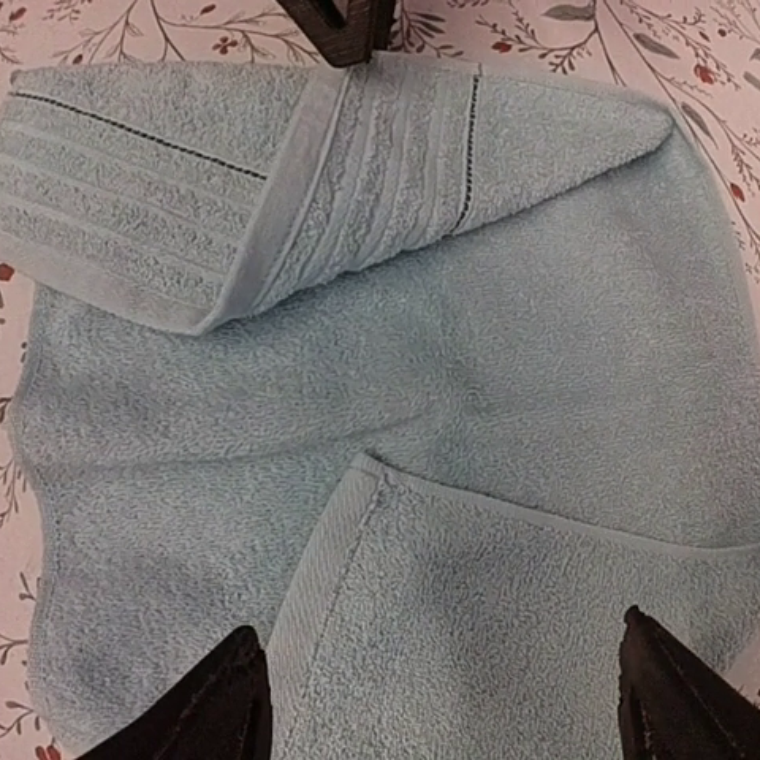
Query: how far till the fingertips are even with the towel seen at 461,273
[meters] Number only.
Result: 0.137
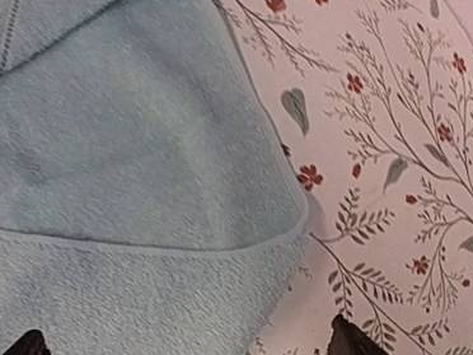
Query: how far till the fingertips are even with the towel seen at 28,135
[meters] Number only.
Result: 0.148
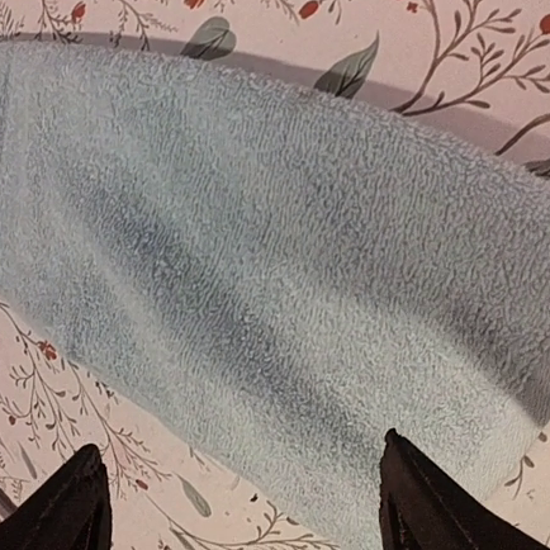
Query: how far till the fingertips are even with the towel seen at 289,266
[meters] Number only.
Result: 0.066
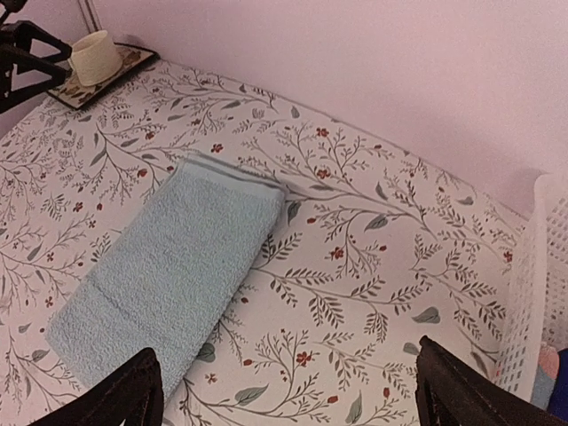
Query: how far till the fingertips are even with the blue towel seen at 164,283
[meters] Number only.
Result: 0.172
